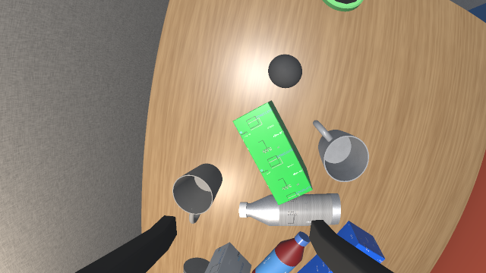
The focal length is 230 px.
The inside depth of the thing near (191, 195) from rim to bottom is 85 millimeters.
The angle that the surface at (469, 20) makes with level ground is 0 deg.
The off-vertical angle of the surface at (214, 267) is 0 deg.
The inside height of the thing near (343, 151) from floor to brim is 82 millimeters.
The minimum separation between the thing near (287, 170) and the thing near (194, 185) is 91 millimeters.
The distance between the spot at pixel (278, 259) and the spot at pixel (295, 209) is 119 millimeters.
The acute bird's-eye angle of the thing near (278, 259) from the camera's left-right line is 58 deg.
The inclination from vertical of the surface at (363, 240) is 0 deg.
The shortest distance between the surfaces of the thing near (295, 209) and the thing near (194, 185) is 46 millimeters.
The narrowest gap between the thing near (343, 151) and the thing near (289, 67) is 66 millimeters.
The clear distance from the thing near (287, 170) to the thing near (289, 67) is 26 millimeters.
